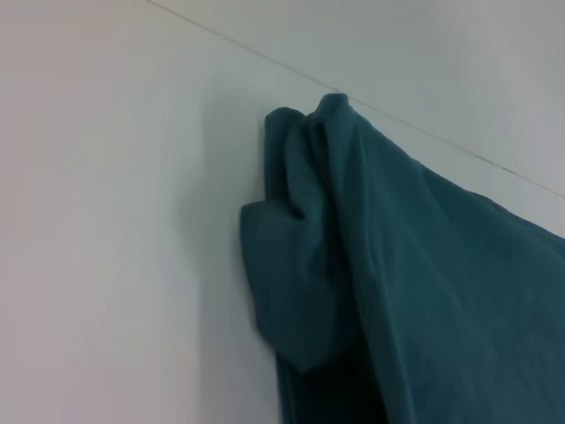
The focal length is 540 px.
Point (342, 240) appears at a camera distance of 22.1 cm.
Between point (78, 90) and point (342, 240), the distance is 13.2 cm.
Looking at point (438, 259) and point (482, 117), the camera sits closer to point (438, 259).
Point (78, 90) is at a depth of 23.7 cm.
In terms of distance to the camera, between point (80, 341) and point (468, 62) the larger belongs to point (468, 62).
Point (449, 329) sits 24.8 cm from the camera.
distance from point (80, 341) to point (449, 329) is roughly 16.0 cm
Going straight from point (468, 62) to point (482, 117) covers 8.2 cm.
